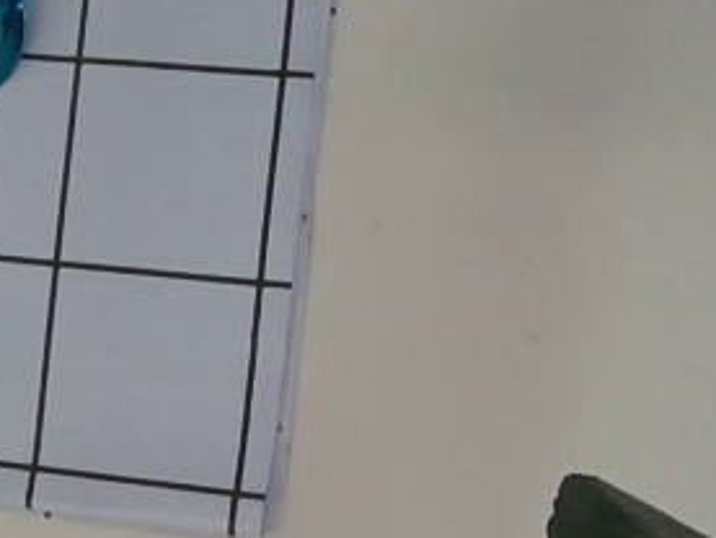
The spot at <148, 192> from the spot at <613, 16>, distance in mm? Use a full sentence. As the crow flies, the spot at <148, 192> to the spot at <613, 16> is 189 mm.
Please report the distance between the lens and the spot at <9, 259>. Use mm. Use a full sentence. Seen from the camera, the spot at <9, 259> lies at a depth of 397 mm.
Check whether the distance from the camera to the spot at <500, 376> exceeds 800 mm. no
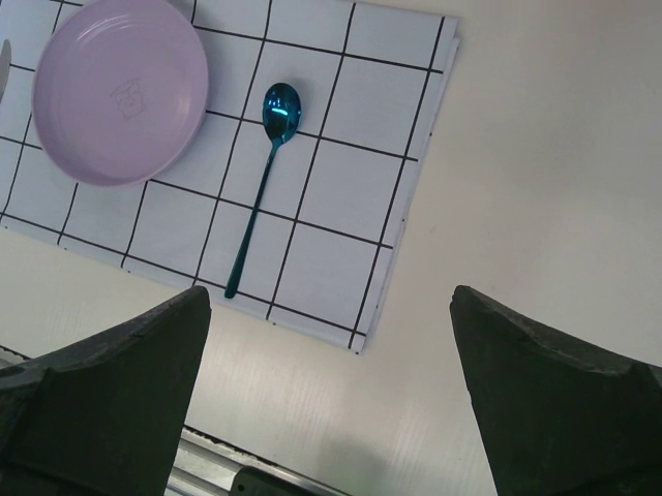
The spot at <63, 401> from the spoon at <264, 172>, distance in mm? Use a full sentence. As the crow flies, the spot at <63, 401> to the spoon at <264, 172> is 340 mm.
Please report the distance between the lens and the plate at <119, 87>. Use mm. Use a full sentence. Seen from the camera, the plate at <119, 87> lies at a depth of 422 mm.
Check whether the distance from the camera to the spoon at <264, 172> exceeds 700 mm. no
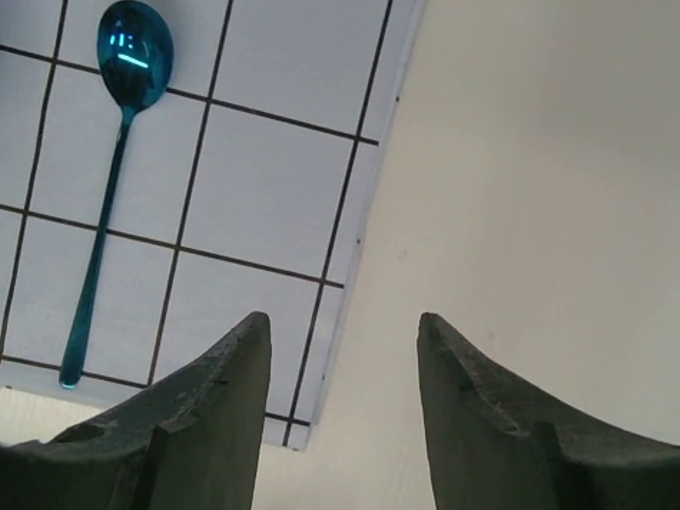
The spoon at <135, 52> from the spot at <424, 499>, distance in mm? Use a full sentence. As the crow flies, the spoon at <135, 52> to the spot at <424, 499> is 298 mm.
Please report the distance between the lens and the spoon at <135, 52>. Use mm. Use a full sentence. Seen from the camera, the spoon at <135, 52> lies at a depth of 272 mm.
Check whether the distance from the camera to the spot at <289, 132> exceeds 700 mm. no
